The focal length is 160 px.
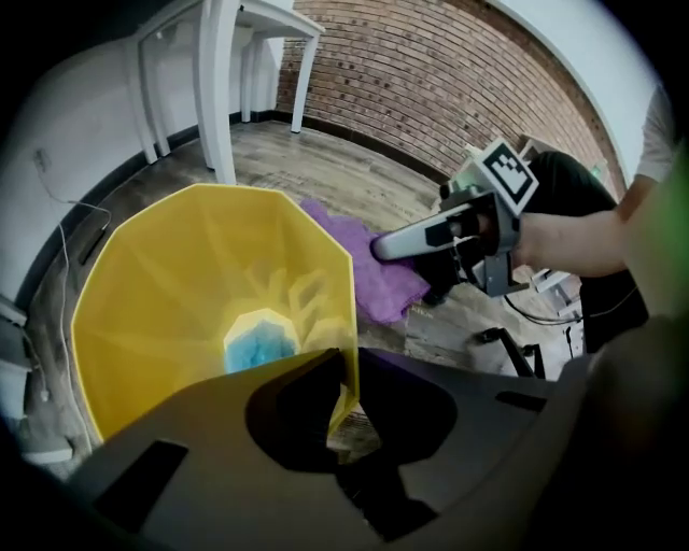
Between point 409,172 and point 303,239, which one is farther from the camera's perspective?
point 409,172

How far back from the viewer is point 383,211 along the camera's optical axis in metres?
0.684

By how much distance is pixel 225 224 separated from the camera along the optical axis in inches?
5.25

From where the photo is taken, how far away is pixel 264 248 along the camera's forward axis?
156 millimetres

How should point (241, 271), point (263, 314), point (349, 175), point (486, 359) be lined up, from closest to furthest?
point (241, 271) < point (263, 314) < point (486, 359) < point (349, 175)

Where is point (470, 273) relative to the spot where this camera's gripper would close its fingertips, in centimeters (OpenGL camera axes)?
(13.0, 5.1, -4.1)

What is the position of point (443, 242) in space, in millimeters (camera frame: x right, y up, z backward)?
(91, 27, -135)

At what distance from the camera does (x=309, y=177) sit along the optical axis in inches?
26.60

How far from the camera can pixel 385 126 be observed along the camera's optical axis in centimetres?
95.6

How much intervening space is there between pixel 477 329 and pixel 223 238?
2.523 ft

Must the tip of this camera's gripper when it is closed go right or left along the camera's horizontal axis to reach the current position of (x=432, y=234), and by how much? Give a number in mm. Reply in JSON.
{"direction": "right", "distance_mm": 72}

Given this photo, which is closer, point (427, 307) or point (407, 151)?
point (427, 307)

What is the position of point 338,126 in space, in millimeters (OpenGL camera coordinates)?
(-45, 1156, -1039)

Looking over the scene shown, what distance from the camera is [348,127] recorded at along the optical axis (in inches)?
40.54

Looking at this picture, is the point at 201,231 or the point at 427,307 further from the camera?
the point at 427,307

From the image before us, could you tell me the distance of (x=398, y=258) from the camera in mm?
155

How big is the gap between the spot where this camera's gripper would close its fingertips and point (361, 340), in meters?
0.290

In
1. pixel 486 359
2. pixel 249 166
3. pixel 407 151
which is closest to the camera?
pixel 486 359

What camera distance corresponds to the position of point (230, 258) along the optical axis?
0.153m

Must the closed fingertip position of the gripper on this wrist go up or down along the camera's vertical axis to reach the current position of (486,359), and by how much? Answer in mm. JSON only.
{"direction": "down", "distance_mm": 276}

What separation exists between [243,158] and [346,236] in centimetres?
89.0

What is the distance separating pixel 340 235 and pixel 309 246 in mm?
39

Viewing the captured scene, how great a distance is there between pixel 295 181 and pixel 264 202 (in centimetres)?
61.2

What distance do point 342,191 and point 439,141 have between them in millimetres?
959

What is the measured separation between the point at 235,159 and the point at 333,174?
1.672 ft

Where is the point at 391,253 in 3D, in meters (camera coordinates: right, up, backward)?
(0.046, 0.018, -0.153)

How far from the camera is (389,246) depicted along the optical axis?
152 millimetres
